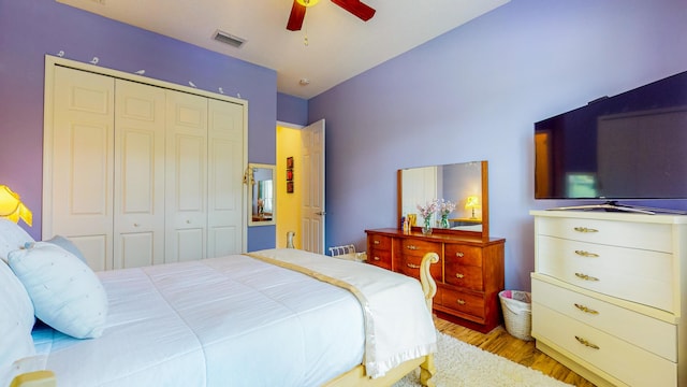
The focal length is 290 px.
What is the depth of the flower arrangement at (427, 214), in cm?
305.1
